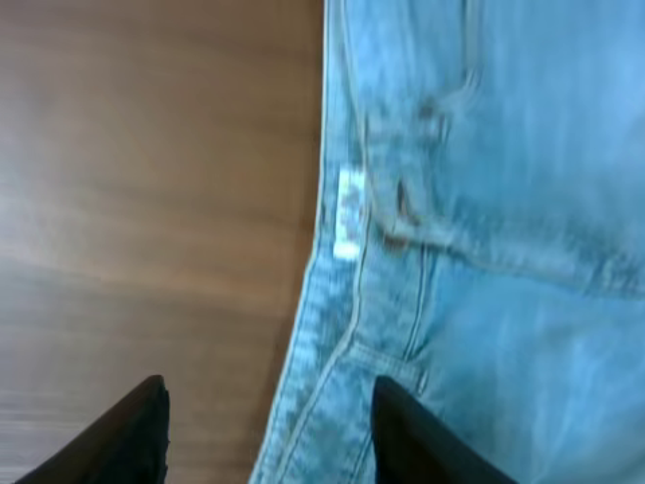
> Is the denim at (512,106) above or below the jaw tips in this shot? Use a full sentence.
In the shot, the denim at (512,106) is above the jaw tips.
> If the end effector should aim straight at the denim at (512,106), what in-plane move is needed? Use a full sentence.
To line the gripper up with the denim at (512,106), it should move 6.1 in to the right and 1.1 in up.
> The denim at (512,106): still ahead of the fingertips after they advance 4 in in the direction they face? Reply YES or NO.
YES.
